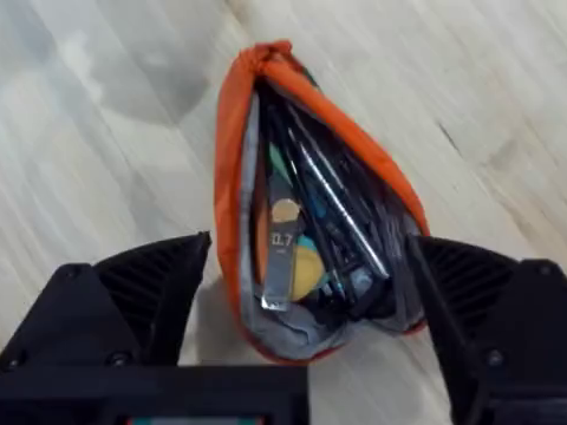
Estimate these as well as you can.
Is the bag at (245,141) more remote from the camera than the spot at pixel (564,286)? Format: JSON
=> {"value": true}
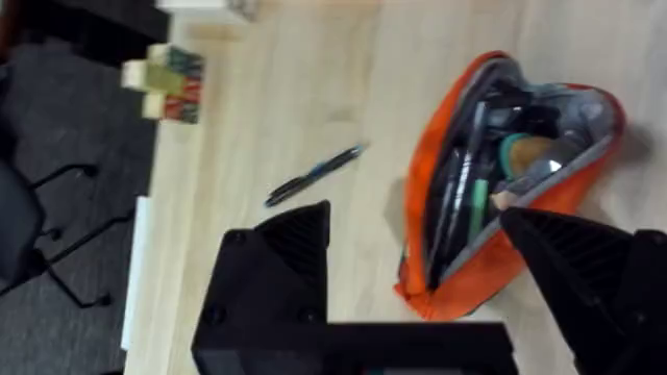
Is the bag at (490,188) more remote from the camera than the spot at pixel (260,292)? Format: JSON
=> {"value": true}
